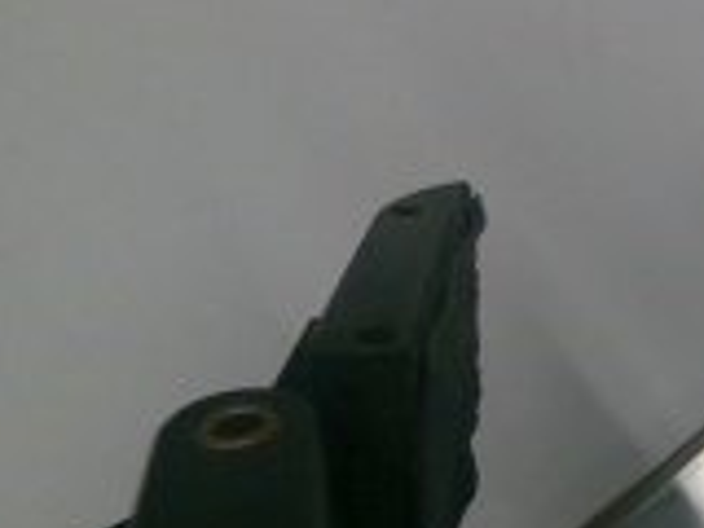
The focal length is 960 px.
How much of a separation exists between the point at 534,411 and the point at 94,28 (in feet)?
0.319

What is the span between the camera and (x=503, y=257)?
14.6 centimetres

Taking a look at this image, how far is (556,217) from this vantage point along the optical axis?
0.485ft

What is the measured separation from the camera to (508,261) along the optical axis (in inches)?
5.74

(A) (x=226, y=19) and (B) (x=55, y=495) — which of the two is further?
(A) (x=226, y=19)

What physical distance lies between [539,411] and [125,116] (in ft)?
0.265

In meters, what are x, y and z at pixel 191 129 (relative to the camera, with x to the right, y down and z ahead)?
(-0.024, -0.022, 0.161)

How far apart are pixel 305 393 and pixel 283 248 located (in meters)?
0.076

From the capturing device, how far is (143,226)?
0.155m

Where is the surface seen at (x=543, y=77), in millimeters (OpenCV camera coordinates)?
(32, -32, 158)

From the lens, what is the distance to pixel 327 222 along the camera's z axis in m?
0.152

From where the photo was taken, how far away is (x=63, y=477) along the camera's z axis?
0.142m

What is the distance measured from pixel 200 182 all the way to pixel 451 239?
2.91 inches

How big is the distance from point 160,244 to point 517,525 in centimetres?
6.7

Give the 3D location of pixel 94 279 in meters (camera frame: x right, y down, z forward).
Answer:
(-0.036, 0.002, 0.153)

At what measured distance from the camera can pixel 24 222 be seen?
15.8 centimetres

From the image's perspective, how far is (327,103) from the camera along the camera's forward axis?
0.527 feet

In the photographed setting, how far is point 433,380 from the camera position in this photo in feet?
0.256

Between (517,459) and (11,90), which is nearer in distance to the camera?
(517,459)

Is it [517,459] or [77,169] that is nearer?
[517,459]

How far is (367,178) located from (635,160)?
0.043 m
